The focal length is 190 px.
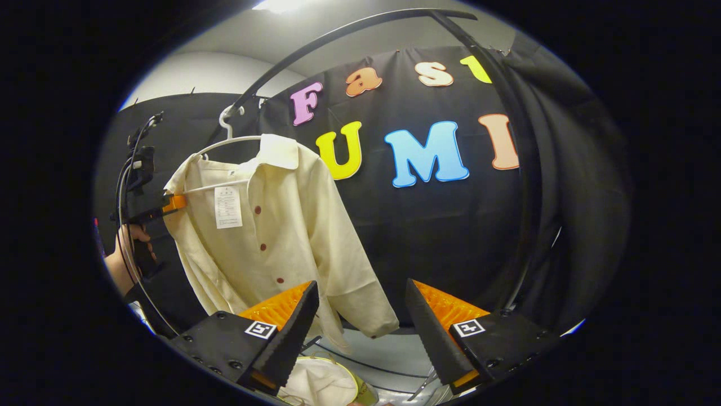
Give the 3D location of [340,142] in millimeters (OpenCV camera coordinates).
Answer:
(-117, -404, 941)

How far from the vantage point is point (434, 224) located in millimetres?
851

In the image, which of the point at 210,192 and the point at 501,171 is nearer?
the point at 210,192

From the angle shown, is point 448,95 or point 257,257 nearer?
point 257,257

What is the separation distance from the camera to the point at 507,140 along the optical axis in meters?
0.609

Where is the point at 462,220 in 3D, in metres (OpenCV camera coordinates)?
(0.497, 0.076, 0.795)

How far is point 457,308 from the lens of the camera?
0.086 meters

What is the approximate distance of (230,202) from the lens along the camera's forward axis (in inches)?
11.15

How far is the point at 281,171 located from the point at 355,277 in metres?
0.258

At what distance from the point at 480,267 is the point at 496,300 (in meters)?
0.369

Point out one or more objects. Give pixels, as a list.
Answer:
- laundry hamper [360, 386]

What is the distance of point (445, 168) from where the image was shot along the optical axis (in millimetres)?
767

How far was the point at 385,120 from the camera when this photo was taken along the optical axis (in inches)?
32.53

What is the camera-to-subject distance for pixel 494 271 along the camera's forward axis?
0.769 metres

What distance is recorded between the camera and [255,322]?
0.206 feet

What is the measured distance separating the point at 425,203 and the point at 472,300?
0.794 metres

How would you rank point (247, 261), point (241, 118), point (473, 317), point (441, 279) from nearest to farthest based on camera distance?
point (473, 317) → point (247, 261) → point (441, 279) → point (241, 118)

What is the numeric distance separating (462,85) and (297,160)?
3.170 ft
